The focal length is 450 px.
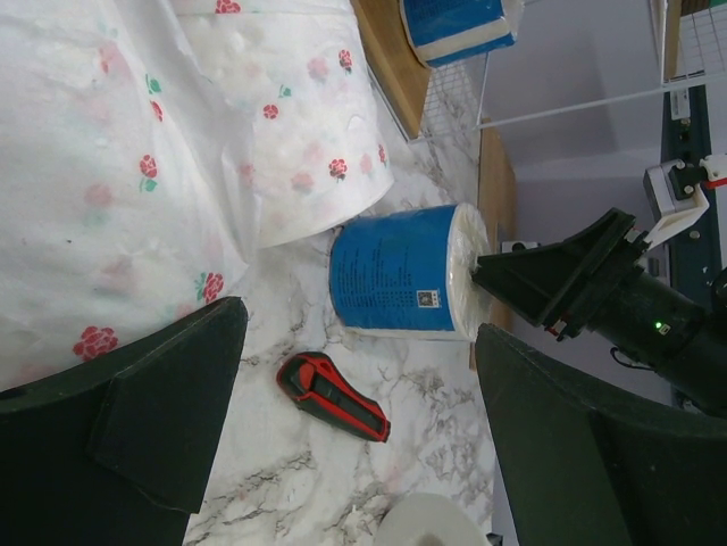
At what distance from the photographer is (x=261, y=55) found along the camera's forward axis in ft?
0.568

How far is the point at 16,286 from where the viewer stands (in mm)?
91

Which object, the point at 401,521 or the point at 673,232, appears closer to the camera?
the point at 673,232

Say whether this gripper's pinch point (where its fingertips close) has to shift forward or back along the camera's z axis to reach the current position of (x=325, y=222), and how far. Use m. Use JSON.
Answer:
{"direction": "forward", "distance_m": 0.056}

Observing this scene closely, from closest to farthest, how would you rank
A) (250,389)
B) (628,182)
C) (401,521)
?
(250,389) → (401,521) → (628,182)

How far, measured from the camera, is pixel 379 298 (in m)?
0.342

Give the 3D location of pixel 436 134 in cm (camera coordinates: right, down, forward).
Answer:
(9.4, -19.1, 59.2)

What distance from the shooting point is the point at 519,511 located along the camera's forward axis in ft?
0.345

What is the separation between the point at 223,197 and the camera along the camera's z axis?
0.127 metres

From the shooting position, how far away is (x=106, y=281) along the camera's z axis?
100 mm

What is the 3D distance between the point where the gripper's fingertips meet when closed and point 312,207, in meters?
0.074

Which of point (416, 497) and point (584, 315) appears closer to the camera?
point (584, 315)

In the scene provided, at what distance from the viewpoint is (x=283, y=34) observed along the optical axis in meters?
0.174

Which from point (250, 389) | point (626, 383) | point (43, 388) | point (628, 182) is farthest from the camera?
point (628, 182)

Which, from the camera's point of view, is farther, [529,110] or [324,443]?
[529,110]

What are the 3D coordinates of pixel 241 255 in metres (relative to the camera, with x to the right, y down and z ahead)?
(-0.038, -0.007, 0.135)

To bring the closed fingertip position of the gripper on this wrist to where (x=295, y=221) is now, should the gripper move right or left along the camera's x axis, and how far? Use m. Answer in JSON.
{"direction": "left", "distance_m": 0.026}

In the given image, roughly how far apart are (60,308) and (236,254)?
0.048 m

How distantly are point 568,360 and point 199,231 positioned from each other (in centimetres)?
84.1

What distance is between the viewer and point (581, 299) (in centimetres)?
32.1

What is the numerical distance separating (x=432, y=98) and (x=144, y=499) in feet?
1.897

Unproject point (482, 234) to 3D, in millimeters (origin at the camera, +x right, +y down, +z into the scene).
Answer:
(98, -37, 377)

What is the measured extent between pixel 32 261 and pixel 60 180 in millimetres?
18

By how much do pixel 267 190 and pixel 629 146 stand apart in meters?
0.909

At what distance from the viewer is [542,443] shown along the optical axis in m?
0.091

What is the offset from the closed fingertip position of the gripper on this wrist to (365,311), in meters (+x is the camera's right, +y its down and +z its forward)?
(0.005, 0.007, 0.203)

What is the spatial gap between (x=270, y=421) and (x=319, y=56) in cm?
22.4
